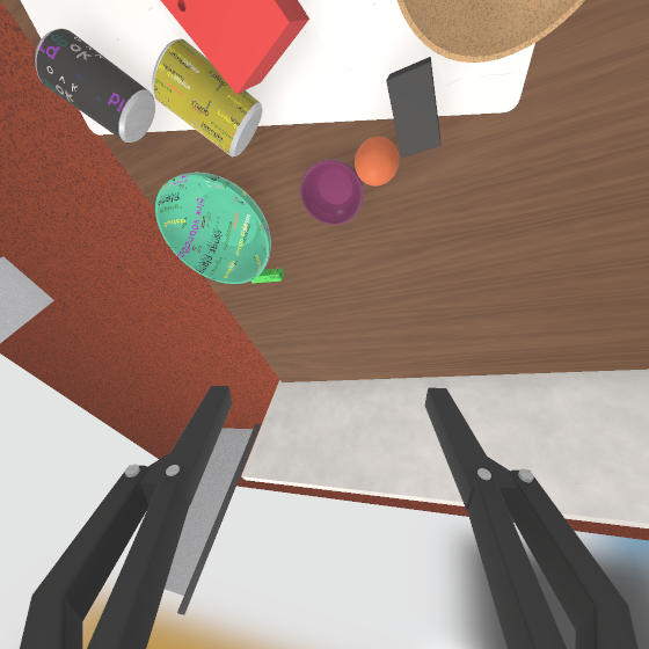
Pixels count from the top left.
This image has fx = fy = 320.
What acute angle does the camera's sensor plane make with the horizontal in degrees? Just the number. 47
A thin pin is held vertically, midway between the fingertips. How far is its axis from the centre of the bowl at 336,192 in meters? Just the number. 0.09
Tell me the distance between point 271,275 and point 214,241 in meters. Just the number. 0.12
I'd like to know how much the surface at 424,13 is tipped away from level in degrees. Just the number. 47
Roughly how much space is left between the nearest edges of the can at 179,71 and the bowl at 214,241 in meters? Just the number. 0.04
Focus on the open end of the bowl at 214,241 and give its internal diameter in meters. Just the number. 0.18
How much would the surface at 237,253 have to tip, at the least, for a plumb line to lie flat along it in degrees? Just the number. 52
